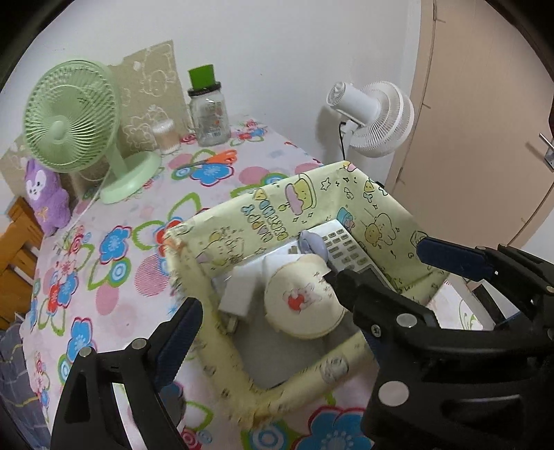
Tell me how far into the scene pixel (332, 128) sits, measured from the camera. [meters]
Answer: About 0.744 m from the camera.
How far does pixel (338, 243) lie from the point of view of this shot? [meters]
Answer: Pixel (338, 243) sits about 0.226 m away.
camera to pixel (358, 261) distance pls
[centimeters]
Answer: 21.1 cm, roughly.
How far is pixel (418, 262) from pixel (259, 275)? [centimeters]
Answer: Roughly 14.7 cm.
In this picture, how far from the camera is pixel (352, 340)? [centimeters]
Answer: Approximately 11.6 cm.
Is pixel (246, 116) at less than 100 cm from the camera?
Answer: yes
